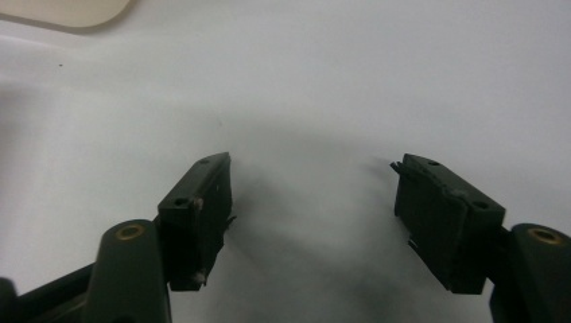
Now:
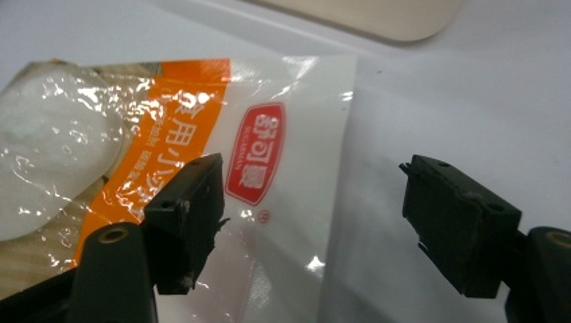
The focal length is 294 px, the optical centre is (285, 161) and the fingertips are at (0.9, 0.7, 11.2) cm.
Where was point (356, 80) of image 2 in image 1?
[30, 77]
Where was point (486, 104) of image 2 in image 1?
[170, 80]
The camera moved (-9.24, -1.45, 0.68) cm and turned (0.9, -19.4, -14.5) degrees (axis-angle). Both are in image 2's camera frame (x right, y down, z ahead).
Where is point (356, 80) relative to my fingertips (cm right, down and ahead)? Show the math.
Match in image 1: (30, 77)
Lens distortion: small
Without the rotation = (30, 77) rotated by (-0.9, 19.4, 14.5) degrees = (190, 58)
Disparity in x = 190 - 356 = -166 px
Pixels from centre = 190 - 285 = -95 px
Depth = (focal length * move right - pixels from centre * move ahead) / disparity = (294 * (-9.24) - (-95) * 0.68) / (-166) = (-2716.56 - (-64.6)) / (-166) = -2651.96 / (-166) = 16.0 cm
Right of the camera = (x - centre x) * depth / focal length = (356 - 285) * 16.0 / 294 = 3.9 cm
Down from the camera = (y - centre y) * depth / focal length = (80 - 161) * 16.0 / 294 = -4.4 cm
From the fingertips = (right, down, depth) - fingertips = (3.9, -4.4, 16.0) - (0.9, 0.7, 11.2) = (3.0, -5.1, 4.8) cm
Between the fingers? no
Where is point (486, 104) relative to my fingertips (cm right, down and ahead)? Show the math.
Match in image 1: (170, 80)
Lens distortion: small
Without the rotation = (170, 80) rotated by (-0.9, 19.4, 14.5) degrees = (296, 77)
Disparity in x = 296 - 486 = -190 px
Pixels from centre = 296 - 285 = 11 px
Depth = (focal length * move right - pixels from centre * move ahead) / disparity = (294 * (-9.24) - 11 * 0.68) / (-190) = (-2716.56 - 7.48) / (-190) = -2724.04 / (-190) = 14.3 cm
Right of the camera: about 9.9 cm
Down from the camera: about -2.8 cm
From the fingertips = (right, down, depth) - fingertips = (9.9, -2.8, 14.3) - (0.9, 0.7, 11.2) = (9.0, -3.5, 3.1) cm
Between the fingers? no
